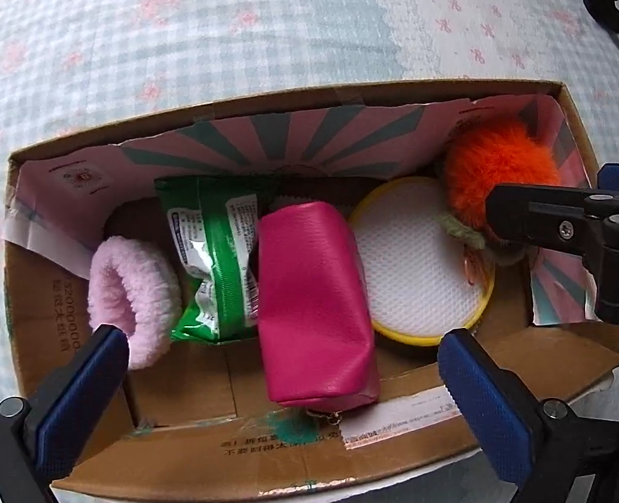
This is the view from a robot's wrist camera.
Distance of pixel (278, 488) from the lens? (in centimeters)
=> The depth is 13.0 cm.
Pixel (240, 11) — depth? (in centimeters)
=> Somewhere near 26.0 cm.
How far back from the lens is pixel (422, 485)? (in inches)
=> Roughly 8.8 in.
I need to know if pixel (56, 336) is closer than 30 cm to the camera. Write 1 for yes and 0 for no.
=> 1
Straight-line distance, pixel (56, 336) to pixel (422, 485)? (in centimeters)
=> About 25.8 cm.
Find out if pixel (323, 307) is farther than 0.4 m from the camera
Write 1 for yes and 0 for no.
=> 0
